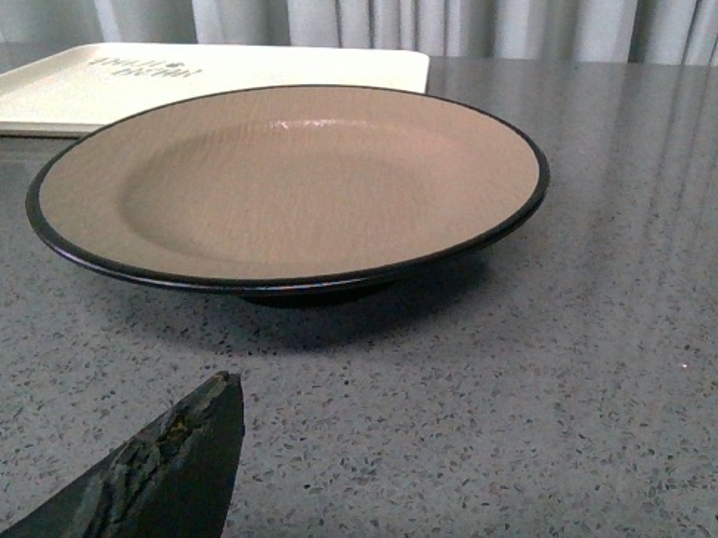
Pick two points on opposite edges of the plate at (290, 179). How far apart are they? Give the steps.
Real size: about 20.0 cm
Opposite edges: (27, 195), (544, 195)
Size in the image = 544 - 27 = 517 px
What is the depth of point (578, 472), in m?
0.18
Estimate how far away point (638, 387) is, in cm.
21.0
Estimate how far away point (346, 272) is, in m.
0.18
